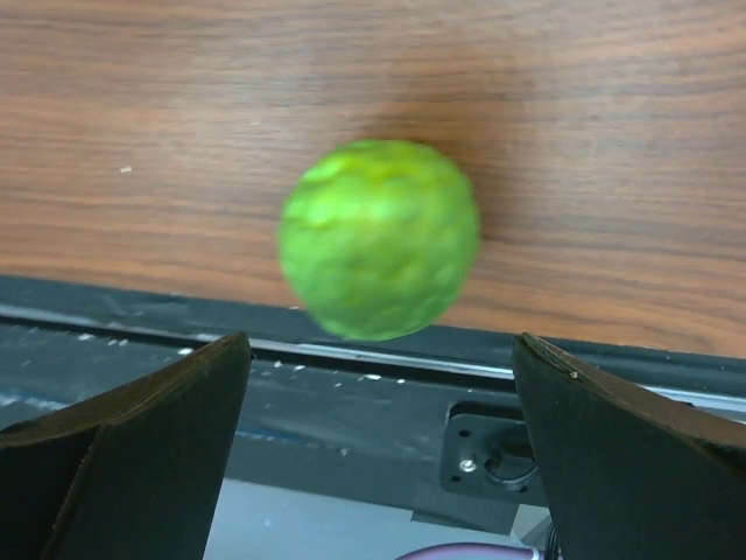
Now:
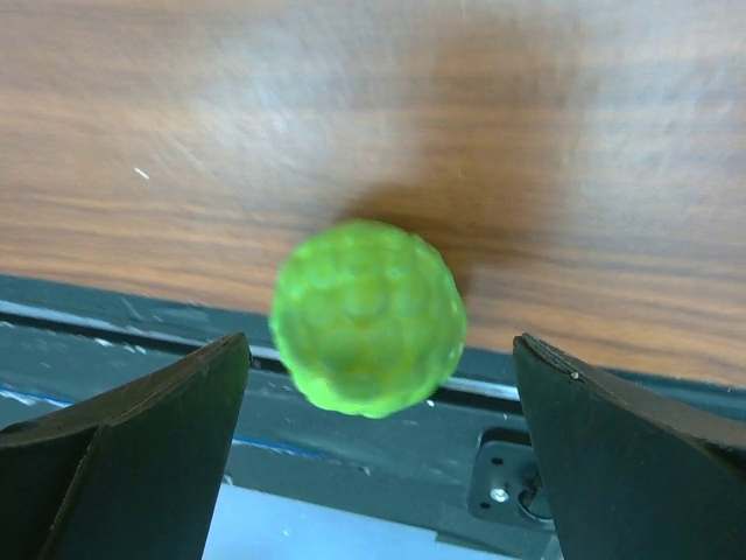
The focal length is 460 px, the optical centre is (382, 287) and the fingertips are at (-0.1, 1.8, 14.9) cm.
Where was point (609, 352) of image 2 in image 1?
[558, 324]
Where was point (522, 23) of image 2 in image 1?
[467, 32]
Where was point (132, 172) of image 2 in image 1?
[116, 168]
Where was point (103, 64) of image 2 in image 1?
[88, 66]
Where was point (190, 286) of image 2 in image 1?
[171, 277]
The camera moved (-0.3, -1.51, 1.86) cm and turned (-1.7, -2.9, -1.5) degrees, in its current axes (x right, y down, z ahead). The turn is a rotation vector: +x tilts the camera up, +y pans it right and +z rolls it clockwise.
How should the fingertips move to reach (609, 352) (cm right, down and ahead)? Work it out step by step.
In image 1: (558, 324)
Lens distortion: small
Corrected for the turn = (558, 324) rotated by (1.7, 2.9, 1.5) degrees = (584, 316)
Disparity in y = 316 − 352 = -36 px
Pixels from centre = 316 − 287 = 29 px
Depth = (focal length × move down − pixels from centre × move ahead) / disparity = (460 × (-1.51) − 29 × 1.86) / (-36) = (-694.6 − 53.94) / (-36) = -748.54 / (-36) = 20.8 cm
Right of the camera = (x − centre x) × depth / focal length = (609 − 382) × 20.8 / 460 = 10.3 cm
Down from the camera = (y − centre y) × depth / focal length = (352 − 287) × 20.8 / 460 = 2.9 cm
From the fingertips = (right, down, depth) − fingertips = (10.3, 2.9, 20.8) − (-0.1, 1.8, 14.9) = (10.4, 1.1, 5.9) cm
If I closed now, would that point be between the fingertips? no
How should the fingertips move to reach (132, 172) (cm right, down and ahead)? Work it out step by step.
In image 1: (116, 168)
Lens distortion: small
Corrected for the turn = (116, 168) rotated by (1.7, 2.9, 1.5) degrees = (147, 150)
Disparity in y = 150 − 172 = -22 px
Pixels from centre = 150 − 287 = -137 px
Depth = (focal length × move down − pixels from centre × move ahead) / disparity = (460 × (-1.51) − (-137) × 1.86) / (-22) = (-694.6 − (-254.82)) / (-22) = -439.78 / (-22) = 20.0 cm
Right of the camera ≈ -11.0 cm
Down from the camera ≈ -5.1 cm
From the fingertips = (right, down, depth) − fingertips = (-11.0, -5.1, 20.0) − (-0.1, 1.8, 14.9) = (-10.9, -6.9, 5.1) cm
If I closed now, would that point be between the fingertips? no
